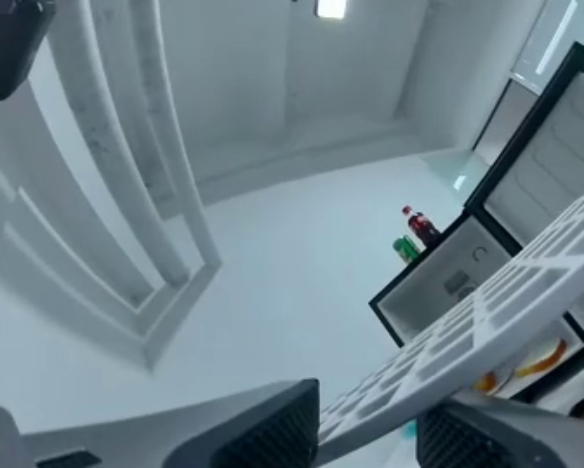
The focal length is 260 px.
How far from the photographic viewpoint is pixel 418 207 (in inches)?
68.92

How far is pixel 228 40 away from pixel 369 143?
157.2 cm

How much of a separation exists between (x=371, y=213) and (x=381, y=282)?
1.828 ft

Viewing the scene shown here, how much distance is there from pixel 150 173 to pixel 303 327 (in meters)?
1.849

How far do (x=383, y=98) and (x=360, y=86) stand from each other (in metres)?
0.370

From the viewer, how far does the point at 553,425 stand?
38 mm

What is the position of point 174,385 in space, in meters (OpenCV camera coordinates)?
(-0.567, 0.662, 1.094)

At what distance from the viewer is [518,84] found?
1.608 metres

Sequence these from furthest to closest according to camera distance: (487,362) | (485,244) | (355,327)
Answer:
(355,327)
(485,244)
(487,362)

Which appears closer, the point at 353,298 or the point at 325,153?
the point at 353,298

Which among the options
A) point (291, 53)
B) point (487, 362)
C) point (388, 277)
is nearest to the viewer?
point (487, 362)

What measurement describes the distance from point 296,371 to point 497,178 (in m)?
1.079

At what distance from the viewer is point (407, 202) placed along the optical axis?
70.49 inches

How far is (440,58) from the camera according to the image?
84.50 inches

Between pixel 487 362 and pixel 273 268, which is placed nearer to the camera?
pixel 487 362

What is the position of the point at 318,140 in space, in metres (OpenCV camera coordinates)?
(0.234, -0.911, 2.494)

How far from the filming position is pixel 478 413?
2.26 inches

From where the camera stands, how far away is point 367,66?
7.687ft

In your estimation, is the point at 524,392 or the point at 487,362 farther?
the point at 524,392

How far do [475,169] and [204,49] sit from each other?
2.539 meters

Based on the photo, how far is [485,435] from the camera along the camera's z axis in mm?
46

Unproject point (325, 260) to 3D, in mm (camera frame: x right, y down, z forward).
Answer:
(189, 148, 1481)

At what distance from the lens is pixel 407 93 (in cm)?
270.2
